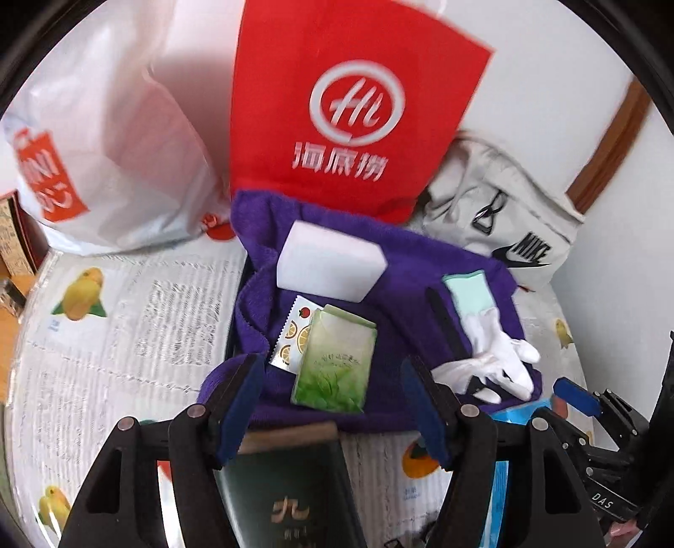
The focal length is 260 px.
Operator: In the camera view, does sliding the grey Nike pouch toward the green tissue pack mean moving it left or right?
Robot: left
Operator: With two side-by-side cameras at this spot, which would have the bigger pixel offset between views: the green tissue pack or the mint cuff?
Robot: the green tissue pack
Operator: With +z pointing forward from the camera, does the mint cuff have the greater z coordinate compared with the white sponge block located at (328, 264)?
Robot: yes
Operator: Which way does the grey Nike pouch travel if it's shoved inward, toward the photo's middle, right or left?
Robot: left
